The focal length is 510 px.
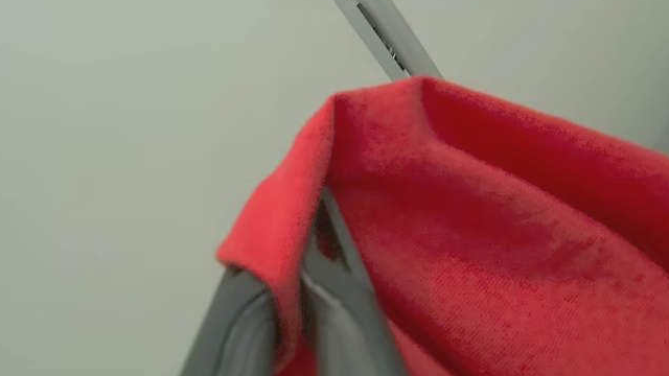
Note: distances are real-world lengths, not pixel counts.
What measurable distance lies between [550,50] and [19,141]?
0.852 meters

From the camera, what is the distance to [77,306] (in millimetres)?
521

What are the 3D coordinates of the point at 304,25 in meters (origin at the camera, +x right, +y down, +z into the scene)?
(-0.040, -0.218, 0.694)

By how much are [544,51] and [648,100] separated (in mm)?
308

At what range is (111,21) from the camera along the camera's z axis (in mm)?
551

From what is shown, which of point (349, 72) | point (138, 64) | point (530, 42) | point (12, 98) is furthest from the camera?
point (530, 42)

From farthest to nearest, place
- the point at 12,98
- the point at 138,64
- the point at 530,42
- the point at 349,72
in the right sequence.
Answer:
the point at 530,42 > the point at 349,72 > the point at 138,64 > the point at 12,98

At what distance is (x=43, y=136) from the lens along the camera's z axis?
0.508 meters

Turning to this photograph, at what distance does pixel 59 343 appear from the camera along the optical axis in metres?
0.508

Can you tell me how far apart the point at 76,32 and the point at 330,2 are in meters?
0.338

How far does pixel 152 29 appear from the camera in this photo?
1.892 ft

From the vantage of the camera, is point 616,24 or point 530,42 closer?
point 530,42

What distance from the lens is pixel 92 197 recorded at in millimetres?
534

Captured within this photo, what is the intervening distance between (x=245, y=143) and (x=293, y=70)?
123mm

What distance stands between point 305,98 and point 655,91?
0.807m

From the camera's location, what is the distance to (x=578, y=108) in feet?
3.183

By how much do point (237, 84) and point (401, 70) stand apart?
0.844 feet

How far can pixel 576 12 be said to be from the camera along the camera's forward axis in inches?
38.81

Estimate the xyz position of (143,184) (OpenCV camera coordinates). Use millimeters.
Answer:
(-216, -5, 565)

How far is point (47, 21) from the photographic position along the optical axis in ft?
1.689

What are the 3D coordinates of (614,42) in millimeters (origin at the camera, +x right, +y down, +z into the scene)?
(533, -279, 1037)

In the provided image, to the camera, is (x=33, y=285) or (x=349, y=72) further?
(x=349, y=72)

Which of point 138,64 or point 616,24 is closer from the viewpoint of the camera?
point 138,64
